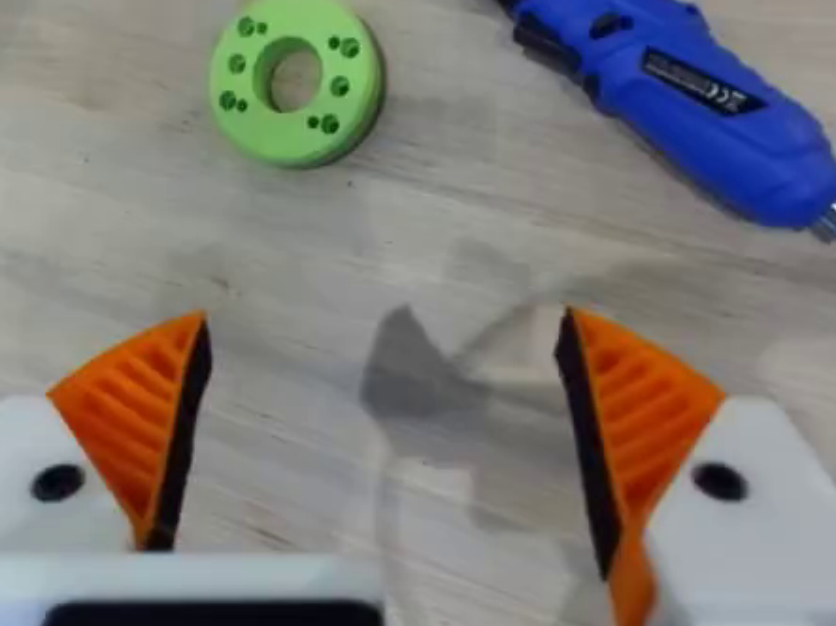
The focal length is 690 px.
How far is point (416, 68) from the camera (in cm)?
35.1
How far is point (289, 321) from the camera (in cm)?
37.0
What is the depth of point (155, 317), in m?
0.390
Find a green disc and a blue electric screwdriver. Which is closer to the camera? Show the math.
Green disc: pixel (293, 19), depth ≈ 34.5 cm
Blue electric screwdriver: pixel (623, 36), depth ≈ 28.7 cm
Depths: 28.7 < 34.5
Closer: blue electric screwdriver
